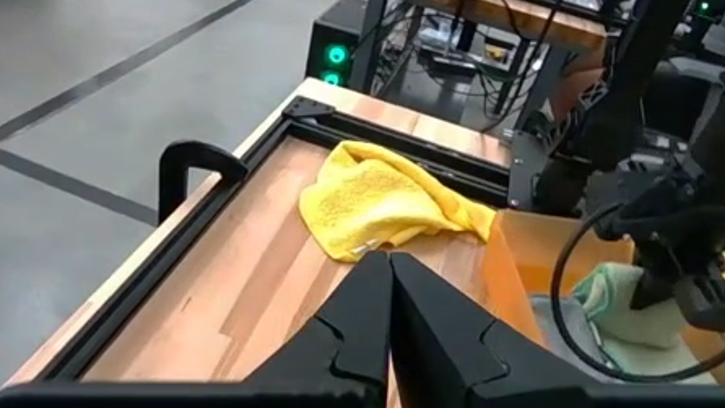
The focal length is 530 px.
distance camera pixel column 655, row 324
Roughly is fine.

Approximately 47 cm.

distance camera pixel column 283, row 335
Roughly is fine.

Approximately 46 cm.

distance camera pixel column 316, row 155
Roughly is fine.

Approximately 68 cm.

